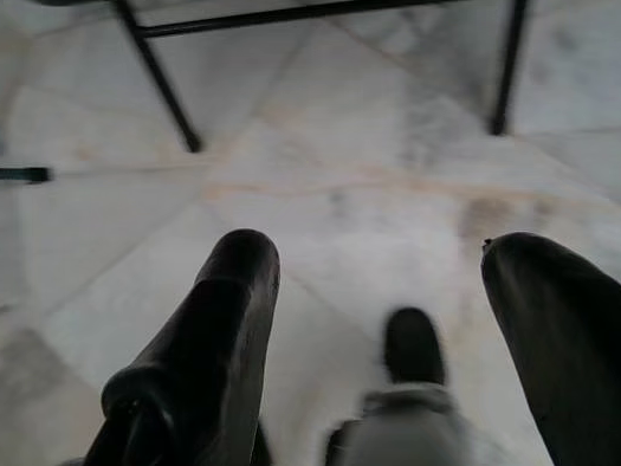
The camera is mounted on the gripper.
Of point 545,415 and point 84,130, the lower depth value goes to point 545,415.
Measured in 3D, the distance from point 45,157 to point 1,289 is 228 mm.
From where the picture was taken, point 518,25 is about 473 mm away.
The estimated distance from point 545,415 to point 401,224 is 564 mm.
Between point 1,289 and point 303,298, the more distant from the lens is point 1,289.
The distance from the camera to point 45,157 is 794 mm.
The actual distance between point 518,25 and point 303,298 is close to 415 mm.
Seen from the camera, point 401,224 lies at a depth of 639 mm.
